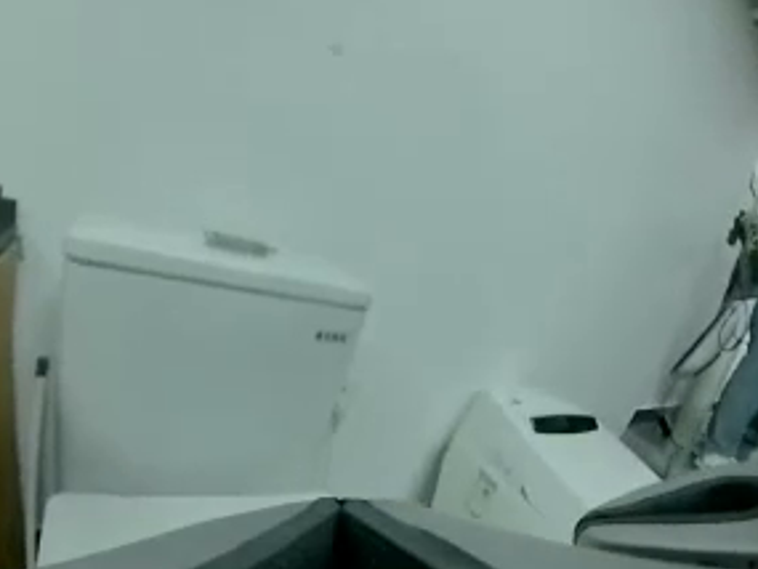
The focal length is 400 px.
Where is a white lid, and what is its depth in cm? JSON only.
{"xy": [182, 256], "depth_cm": 39.4}
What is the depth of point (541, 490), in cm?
68.1
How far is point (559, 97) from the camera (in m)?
0.792
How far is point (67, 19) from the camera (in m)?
0.418
